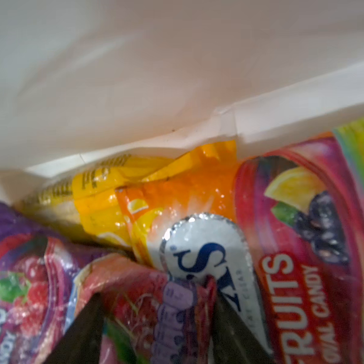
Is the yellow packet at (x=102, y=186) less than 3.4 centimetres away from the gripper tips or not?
No.
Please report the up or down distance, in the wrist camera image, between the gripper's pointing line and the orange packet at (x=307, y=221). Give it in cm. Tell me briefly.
4 centimetres up relative to the gripper axis.
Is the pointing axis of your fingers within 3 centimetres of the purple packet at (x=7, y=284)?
No.
